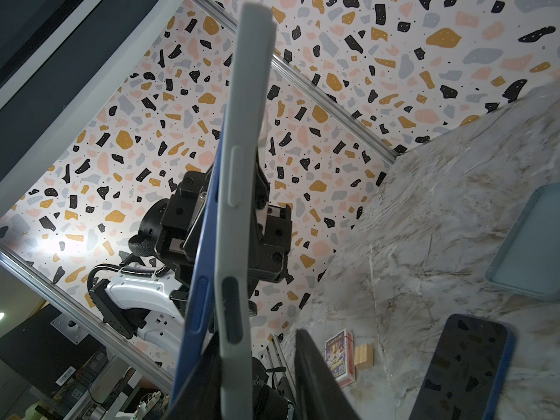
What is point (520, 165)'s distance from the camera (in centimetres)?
40.4

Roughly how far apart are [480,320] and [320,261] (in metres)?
0.552

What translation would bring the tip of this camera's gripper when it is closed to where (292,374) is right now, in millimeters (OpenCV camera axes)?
(34, 316, 473)

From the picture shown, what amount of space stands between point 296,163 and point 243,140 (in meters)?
0.811

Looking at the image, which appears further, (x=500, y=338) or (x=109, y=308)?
(x=109, y=308)

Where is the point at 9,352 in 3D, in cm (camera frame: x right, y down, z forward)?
(-78.4, 38.5, 61.8)

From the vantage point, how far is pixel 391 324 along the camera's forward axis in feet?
1.364

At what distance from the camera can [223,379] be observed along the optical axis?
0.069 metres

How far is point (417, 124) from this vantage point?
745 millimetres

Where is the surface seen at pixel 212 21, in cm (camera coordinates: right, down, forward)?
(-25.0, -64.2, 83.6)

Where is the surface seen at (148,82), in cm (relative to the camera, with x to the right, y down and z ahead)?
(-47.2, -42.6, 80.1)

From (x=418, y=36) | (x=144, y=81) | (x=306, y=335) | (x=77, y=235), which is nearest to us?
(x=306, y=335)

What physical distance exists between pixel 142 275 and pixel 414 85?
0.753m

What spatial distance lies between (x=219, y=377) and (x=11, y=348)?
1.004 m

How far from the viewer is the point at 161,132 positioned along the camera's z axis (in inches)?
31.29

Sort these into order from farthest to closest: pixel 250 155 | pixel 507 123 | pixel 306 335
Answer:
pixel 507 123
pixel 306 335
pixel 250 155

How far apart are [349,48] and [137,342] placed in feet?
3.382

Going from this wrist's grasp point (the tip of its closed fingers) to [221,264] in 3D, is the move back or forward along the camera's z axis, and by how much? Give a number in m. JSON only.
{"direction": "back", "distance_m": 0.029}

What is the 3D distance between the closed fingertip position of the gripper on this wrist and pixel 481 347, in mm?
309

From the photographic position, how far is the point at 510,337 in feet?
0.887

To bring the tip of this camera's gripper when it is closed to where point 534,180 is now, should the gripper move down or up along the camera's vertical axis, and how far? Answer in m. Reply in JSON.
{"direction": "up", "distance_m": 0.090}

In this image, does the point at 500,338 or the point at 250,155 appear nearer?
the point at 250,155

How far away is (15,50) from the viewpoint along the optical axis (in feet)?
4.436

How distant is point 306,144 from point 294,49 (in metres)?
0.290

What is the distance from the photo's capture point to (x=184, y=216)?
174 mm

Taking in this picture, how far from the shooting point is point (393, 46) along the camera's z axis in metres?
0.601

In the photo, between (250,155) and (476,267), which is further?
(476,267)
